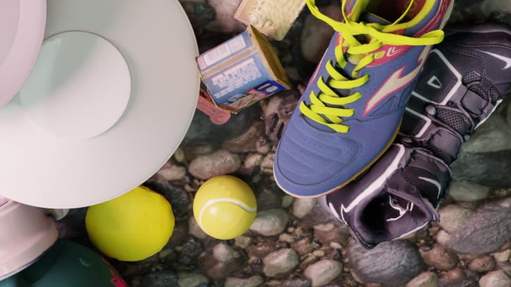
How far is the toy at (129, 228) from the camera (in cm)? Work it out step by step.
Endpoints: (92, 242), (172, 209)
Actual size ≈ 9.2 cm
Size in the image = √((172 - 92)² + (242 - 209)²) = 87 px
Focal length ≈ 650 px
Distance = focal length × actual size / size in the image = 650 × 9.2 / 87 = 68.7 cm
